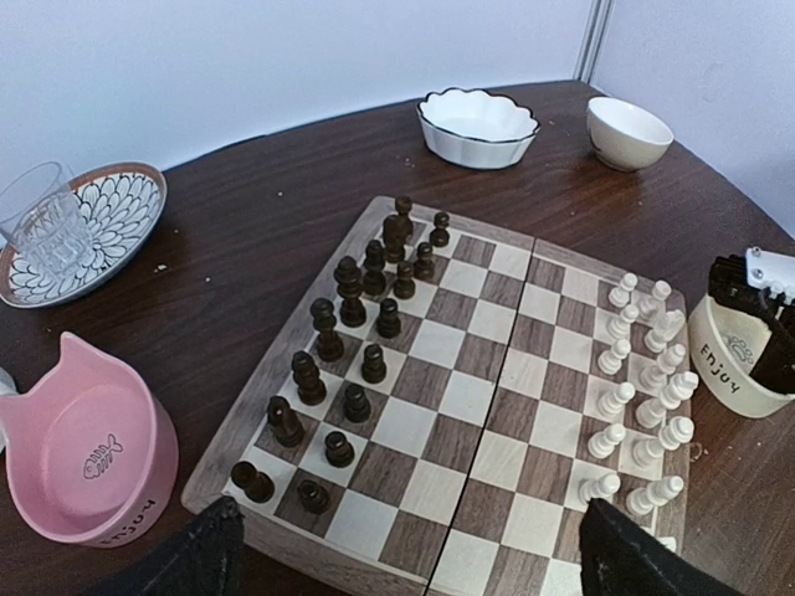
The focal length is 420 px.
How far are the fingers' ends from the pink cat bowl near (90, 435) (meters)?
~0.260 metres
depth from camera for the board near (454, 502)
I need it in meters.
~0.206 metres
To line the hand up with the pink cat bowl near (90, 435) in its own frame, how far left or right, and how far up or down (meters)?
left by 0.224 metres, down by 0.085 metres
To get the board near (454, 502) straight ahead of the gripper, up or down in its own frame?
down
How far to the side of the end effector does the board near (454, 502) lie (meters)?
right by 0.022 metres
